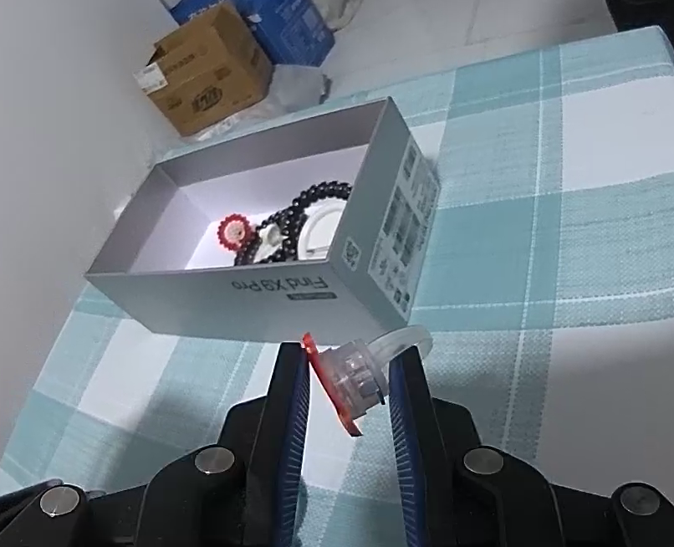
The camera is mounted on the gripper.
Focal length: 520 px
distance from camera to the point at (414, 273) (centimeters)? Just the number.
23.7
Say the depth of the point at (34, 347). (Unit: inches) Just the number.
39.3
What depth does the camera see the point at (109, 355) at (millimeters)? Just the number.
332
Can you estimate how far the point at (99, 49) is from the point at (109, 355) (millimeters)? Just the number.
1078
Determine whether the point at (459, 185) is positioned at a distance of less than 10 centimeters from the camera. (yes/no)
No.
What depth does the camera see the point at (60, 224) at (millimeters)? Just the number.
1052
